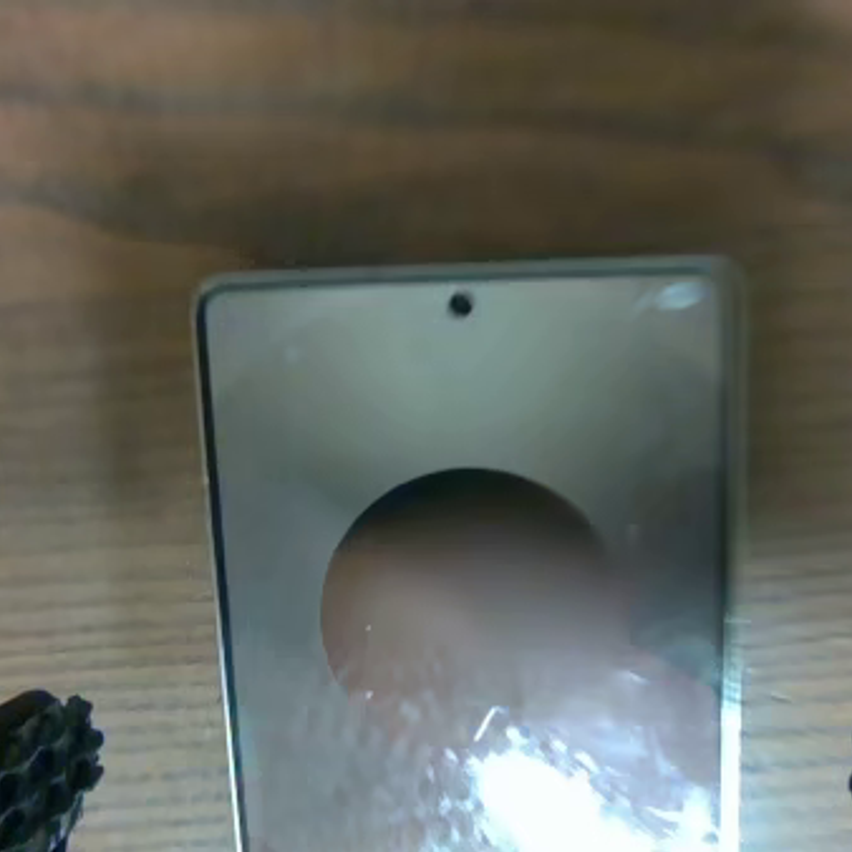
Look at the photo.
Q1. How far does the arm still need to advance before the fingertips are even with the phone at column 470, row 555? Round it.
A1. Around 3 cm

